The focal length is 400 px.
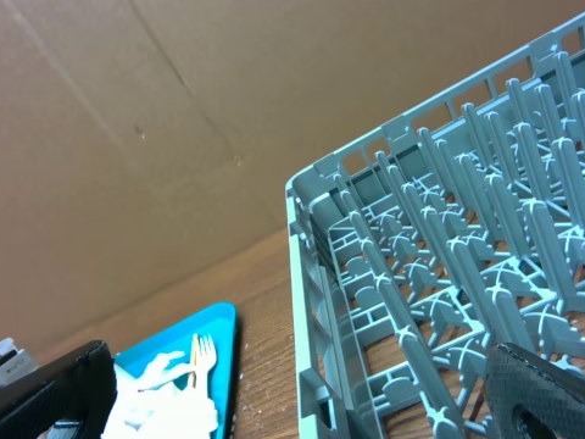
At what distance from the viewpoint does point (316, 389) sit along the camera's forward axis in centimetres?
21.8

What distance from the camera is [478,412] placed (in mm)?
249

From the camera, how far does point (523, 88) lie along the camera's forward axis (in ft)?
1.426

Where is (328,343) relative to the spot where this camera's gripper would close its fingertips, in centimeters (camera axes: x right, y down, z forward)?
(2.4, 5.2, 18.1)

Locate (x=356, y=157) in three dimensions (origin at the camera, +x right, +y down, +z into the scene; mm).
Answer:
(83, -80, 510)

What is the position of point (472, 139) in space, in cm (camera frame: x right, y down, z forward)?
(20.4, -9.0, 44.2)

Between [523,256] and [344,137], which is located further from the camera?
[344,137]

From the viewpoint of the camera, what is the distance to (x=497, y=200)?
11.61 inches

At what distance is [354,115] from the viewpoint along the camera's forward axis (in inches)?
22.50

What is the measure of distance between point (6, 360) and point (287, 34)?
0.488 m

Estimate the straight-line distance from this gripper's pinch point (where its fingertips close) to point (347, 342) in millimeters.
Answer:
237

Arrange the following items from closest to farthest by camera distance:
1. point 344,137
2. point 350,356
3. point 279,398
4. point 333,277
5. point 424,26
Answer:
1. point 350,356
2. point 279,398
3. point 333,277
4. point 424,26
5. point 344,137

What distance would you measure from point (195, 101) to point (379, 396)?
459 millimetres

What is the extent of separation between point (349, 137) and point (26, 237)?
0.565 m

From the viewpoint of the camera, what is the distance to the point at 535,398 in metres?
0.075

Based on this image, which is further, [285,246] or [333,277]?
[285,246]

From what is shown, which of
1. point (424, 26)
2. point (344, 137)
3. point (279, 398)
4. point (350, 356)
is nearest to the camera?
point (350, 356)

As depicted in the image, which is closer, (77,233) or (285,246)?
(285,246)

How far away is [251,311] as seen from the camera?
1.602 feet

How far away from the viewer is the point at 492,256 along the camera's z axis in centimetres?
34.1

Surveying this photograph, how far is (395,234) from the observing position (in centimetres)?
43.1

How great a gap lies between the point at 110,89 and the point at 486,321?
0.554 metres

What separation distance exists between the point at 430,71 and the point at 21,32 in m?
0.560

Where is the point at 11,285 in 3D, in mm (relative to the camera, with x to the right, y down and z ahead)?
(-510, 121, 723)

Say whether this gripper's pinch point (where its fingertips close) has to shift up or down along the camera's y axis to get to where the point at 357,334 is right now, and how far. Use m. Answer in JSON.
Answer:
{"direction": "down", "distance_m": 0.066}

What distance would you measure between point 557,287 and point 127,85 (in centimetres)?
56.2

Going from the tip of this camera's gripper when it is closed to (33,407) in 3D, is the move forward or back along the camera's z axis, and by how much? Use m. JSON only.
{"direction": "back", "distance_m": 0.027}
